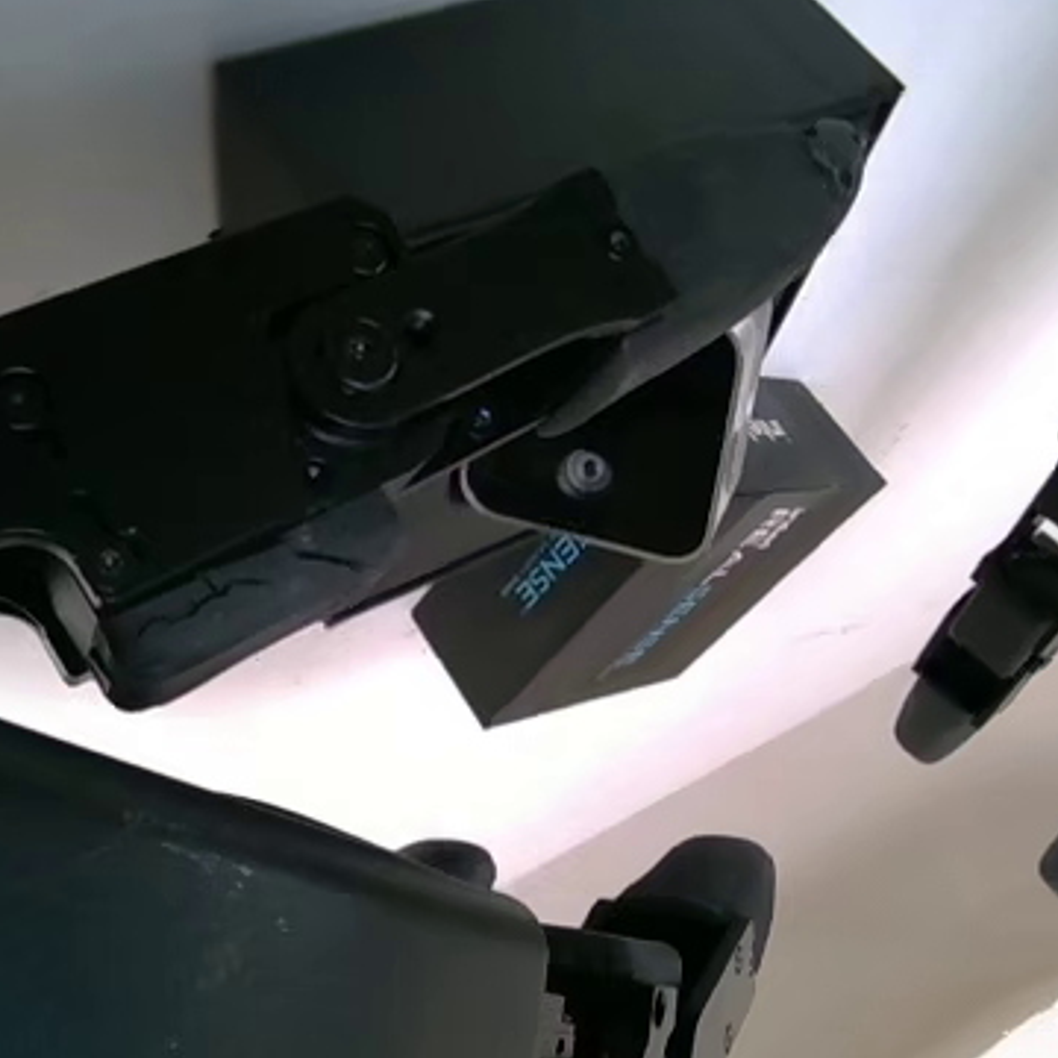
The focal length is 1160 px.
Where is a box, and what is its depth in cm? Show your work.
Position in the image: (556, 624)
Opposite edges: (460, 688), (850, 447)
Apparent size = sqrt((850 - 460)**2 + (688 - 447)**2) = 458 px
Actual size ~ 11.6 cm
Depth = focal length * actual size / apparent size = 1160 * 11.6 / 458 = 29.4 cm
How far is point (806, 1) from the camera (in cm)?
15.5
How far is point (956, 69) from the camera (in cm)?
22.1
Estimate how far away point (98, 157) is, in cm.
13.7
